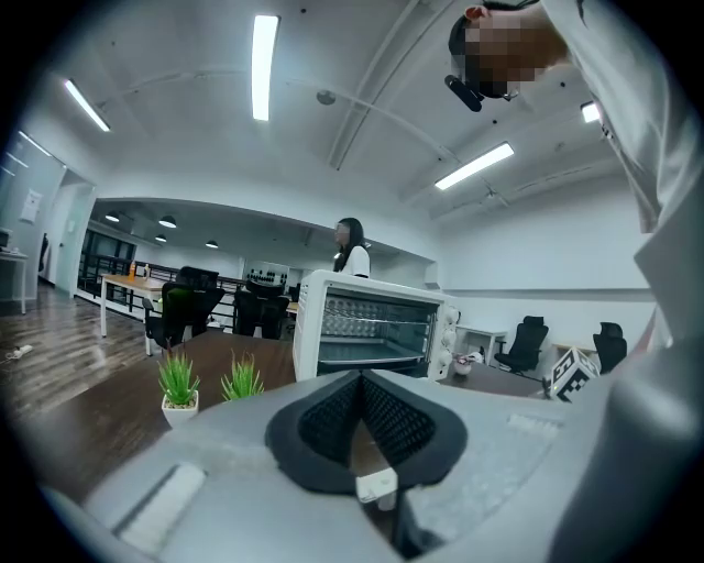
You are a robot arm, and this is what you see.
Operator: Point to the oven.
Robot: [374, 331]
